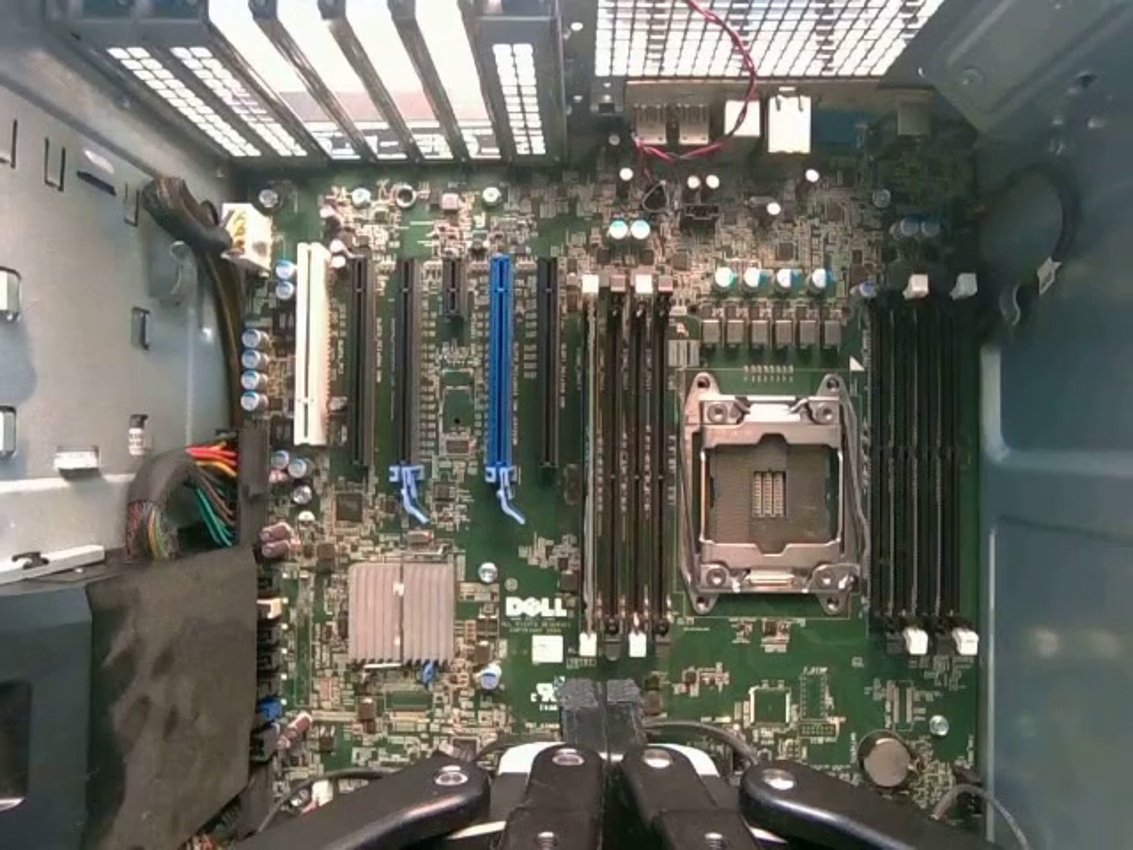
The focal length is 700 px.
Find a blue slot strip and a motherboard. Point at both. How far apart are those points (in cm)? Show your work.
Blue slot strip: at (498, 452), depth ≈ 30.1 cm
Motherboard: at (620, 417), depth ≈ 30.5 cm
Gap across the image ≈ 5.5 cm
Depth gap = 30.5 - 30.1 = 0.4 cm
Total distance = sqrt(gap across the image^2 + depth gap^2) = sqrt(5.5^2 + 0.4^2) = 5.5 cm
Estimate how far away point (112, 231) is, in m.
0.237
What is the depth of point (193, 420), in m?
0.286
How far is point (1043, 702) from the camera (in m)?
0.261
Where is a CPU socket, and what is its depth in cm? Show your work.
Position in the image: (772, 521)
Edge pixels: (770, 591), (773, 396)
Size in the image = sqrt((773 - 770)^2 + (591 - 396)^2) = 195 px
Physical size ≈ 8.4 cm
Depth = focal length * physical size / size in the image = 700 * 8.4 / 195 = 30.2 cm
